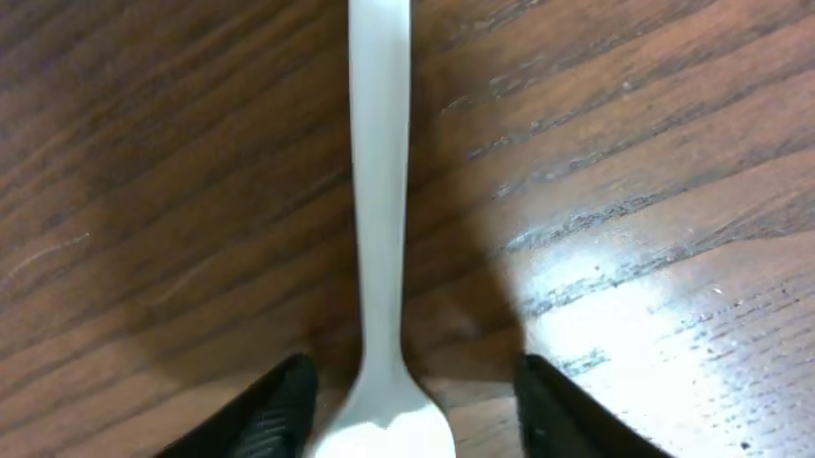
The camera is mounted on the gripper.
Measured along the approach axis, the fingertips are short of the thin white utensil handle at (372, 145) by 0.010 m.
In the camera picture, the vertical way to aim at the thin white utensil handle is up.
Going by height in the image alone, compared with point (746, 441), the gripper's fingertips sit higher.
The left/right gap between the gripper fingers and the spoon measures 0.004 m to the left.
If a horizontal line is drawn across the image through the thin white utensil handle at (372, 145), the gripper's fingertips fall below it.
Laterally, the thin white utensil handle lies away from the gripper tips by 0.007 m to the left.
